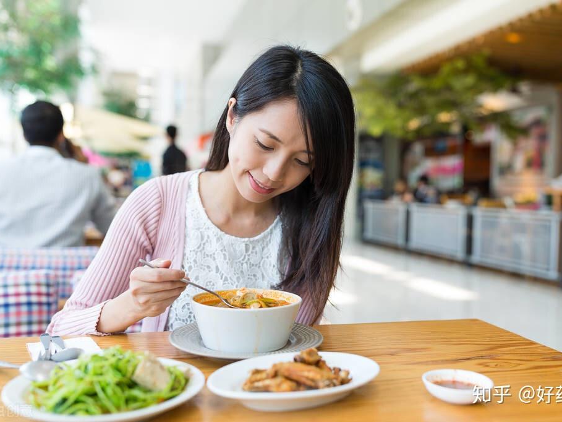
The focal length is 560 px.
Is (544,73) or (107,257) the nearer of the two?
(107,257)

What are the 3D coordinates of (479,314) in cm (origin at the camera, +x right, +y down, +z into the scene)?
(172, 90, 480)

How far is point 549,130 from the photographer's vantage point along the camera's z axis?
1210cm

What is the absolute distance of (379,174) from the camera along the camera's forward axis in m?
12.8

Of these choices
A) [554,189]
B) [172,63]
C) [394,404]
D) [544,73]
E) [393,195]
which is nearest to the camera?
[394,404]

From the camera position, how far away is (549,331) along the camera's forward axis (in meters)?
4.28

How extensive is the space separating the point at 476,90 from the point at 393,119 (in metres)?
1.73

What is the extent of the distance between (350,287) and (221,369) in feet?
18.0

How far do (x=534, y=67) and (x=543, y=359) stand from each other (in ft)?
33.9

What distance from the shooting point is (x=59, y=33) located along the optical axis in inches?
286

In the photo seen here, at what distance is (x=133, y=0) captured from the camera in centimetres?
1701

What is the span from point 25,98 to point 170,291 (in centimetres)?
724

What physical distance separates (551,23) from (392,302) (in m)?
4.66

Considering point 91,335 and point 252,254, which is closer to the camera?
point 91,335

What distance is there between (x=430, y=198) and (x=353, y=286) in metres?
4.18

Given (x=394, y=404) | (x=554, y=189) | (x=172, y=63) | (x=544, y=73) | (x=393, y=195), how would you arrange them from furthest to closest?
1. (x=172, y=63)
2. (x=393, y=195)
3. (x=544, y=73)
4. (x=554, y=189)
5. (x=394, y=404)

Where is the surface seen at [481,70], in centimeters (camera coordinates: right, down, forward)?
(332, -233, 919)

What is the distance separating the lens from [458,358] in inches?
40.6

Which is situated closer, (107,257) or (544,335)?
(107,257)

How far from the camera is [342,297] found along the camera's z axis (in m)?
5.56

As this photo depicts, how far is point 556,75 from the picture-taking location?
35.3ft

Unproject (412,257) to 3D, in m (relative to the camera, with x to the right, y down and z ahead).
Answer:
(2.15, 0.76, 9.07)

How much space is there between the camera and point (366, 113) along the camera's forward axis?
10704mm
